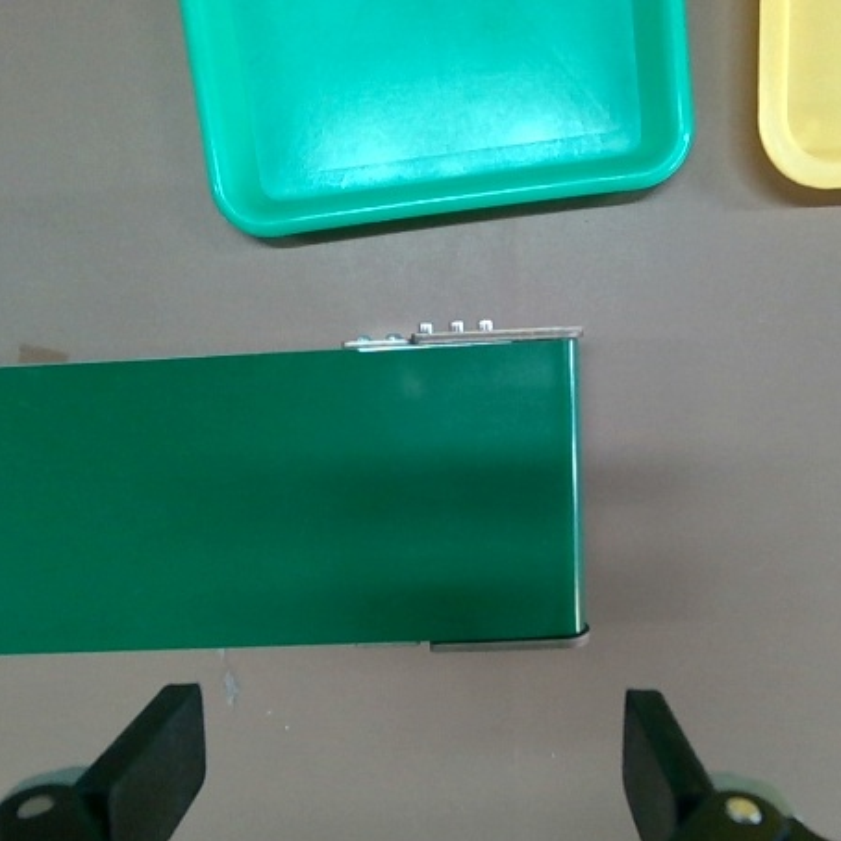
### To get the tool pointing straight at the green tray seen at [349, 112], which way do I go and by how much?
Left: 2.0 inches and up: 8.5 inches

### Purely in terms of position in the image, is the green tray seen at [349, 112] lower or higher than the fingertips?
Higher

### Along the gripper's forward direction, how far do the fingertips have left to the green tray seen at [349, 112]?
10.0 inches

